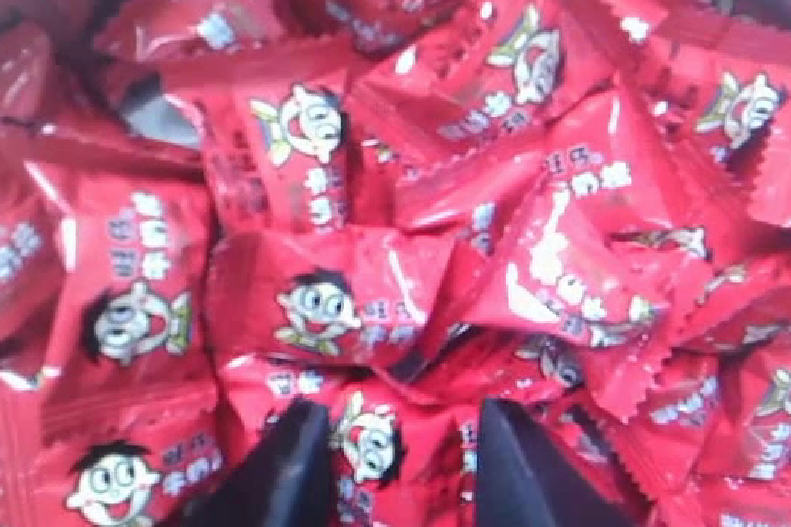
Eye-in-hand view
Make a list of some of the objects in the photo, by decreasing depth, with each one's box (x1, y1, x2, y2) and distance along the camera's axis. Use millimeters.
red candy packet: [593, 353, 721, 500]; 144 mm
red candy packet: [413, 329, 582, 404]; 137 mm
red candy packet: [544, 78, 687, 235]; 127 mm
red candy packet: [216, 353, 349, 465]; 125 mm
red candy packet: [462, 181, 661, 347]; 121 mm
red candy packet: [162, 38, 354, 232]; 118 mm
red candy packet: [207, 227, 453, 367]; 115 mm

